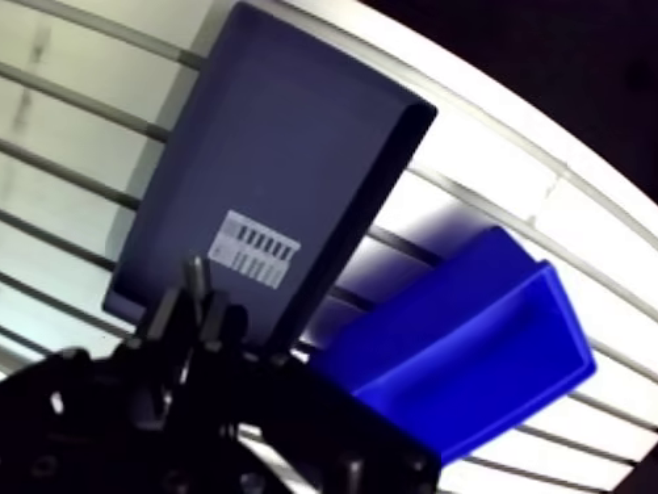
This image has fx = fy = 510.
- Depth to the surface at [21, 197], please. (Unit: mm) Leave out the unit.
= 298
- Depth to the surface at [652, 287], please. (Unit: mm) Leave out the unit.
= 365
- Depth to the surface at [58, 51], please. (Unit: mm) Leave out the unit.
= 263
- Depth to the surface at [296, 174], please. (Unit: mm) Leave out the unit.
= 302
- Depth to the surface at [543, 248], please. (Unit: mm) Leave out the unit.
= 343
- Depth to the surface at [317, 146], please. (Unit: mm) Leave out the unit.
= 296
